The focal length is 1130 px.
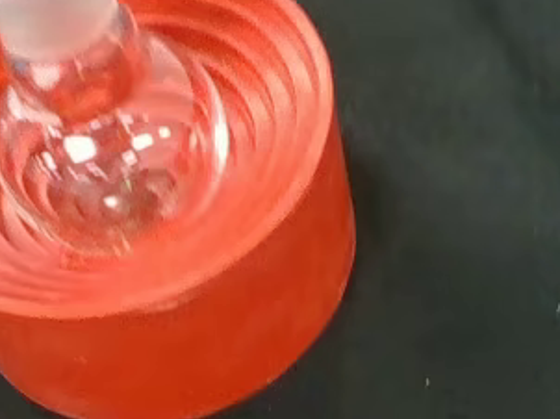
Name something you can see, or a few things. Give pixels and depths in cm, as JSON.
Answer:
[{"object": "stand", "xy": [143, 301], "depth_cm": 19.5}, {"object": "flask", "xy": [73, 95], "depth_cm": 20.6}]

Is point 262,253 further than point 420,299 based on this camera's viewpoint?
No

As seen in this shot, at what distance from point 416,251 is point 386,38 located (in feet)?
0.208

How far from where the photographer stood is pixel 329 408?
0.232 m

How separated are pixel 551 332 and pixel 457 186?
1.59 inches

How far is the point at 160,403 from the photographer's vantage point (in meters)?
0.226

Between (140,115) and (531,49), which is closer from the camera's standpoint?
(140,115)

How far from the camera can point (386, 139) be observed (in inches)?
10.56

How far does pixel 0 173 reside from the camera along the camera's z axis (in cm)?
22.3

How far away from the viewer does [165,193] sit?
0.221 m

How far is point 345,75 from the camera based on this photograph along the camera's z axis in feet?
0.924

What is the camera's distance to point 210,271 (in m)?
0.197

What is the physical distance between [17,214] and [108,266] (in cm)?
2.5

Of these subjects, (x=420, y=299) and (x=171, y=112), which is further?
(x=420, y=299)

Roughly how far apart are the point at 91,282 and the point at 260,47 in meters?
0.062

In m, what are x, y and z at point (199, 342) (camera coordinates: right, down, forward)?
(-0.015, 0.025, 0.211)

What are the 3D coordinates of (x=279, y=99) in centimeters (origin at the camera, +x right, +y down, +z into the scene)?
(0.0, -2.2, 22.6)

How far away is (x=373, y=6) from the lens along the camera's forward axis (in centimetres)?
29.3
